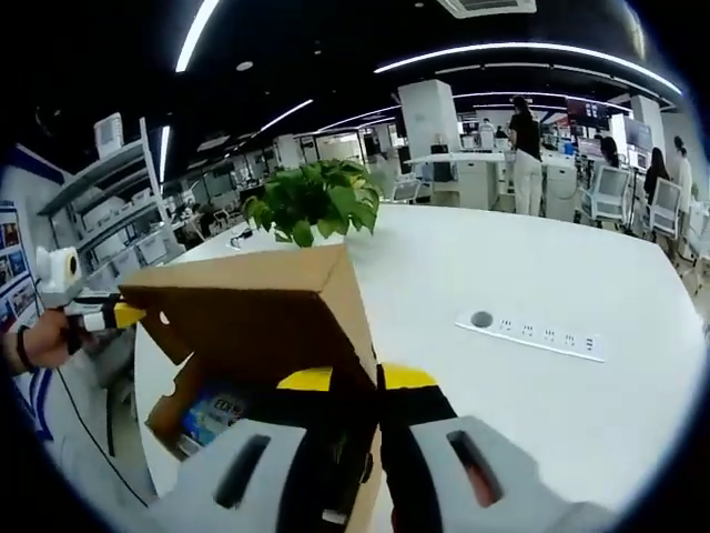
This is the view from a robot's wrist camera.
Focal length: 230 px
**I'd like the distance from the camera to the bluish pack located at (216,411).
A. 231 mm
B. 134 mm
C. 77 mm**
A

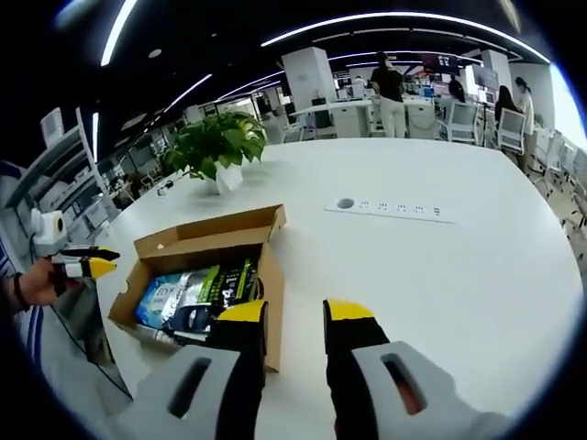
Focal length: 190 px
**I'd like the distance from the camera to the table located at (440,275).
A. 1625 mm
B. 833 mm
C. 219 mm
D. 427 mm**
C

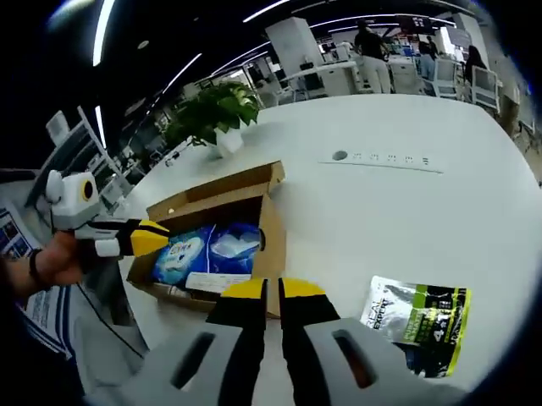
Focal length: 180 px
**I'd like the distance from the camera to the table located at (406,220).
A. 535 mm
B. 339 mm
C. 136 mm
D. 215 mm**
D

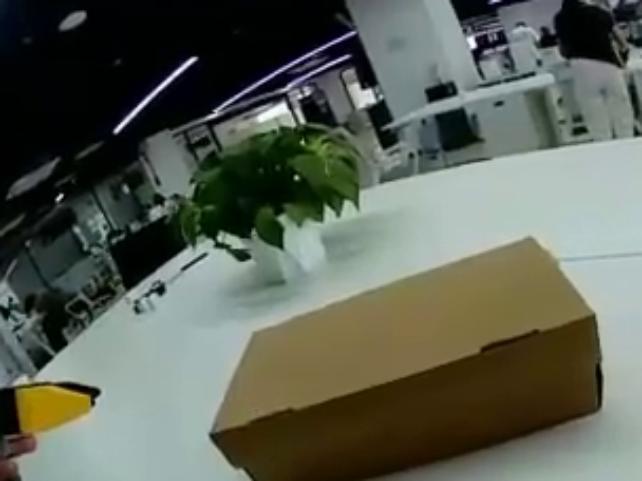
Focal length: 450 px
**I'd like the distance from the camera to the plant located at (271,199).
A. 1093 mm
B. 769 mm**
B

